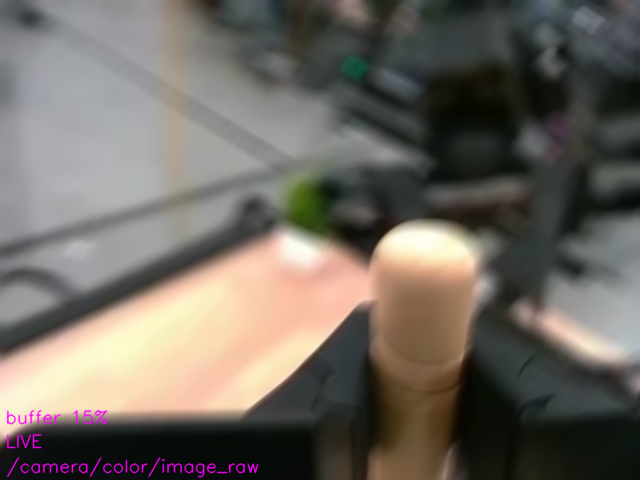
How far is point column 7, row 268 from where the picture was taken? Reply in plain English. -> Point column 7, row 268 appears at a camera distance of 161.7 centimetres.
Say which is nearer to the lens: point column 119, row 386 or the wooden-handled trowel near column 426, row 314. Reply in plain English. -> For point column 119, row 386 versus the wooden-handled trowel near column 426, row 314, closer to the camera is the wooden-handled trowel near column 426, row 314.
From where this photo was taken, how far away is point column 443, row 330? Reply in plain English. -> The depth of point column 443, row 330 is 7.1 centimetres.
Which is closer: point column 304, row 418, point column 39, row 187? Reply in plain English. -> Looking at point column 304, row 418 and point column 39, row 187, the camera sits closer to point column 304, row 418.
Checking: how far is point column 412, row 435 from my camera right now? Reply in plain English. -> The z-distance from the camera to point column 412, row 435 is 8.0 centimetres.
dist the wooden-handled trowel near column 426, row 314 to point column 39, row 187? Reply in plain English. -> Measured in 3D, the distance from the wooden-handled trowel near column 426, row 314 to point column 39, row 187 is 238.3 centimetres.
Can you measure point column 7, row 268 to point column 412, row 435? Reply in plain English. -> distance from point column 7, row 268 to point column 412, row 435 is roughly 190.1 centimetres
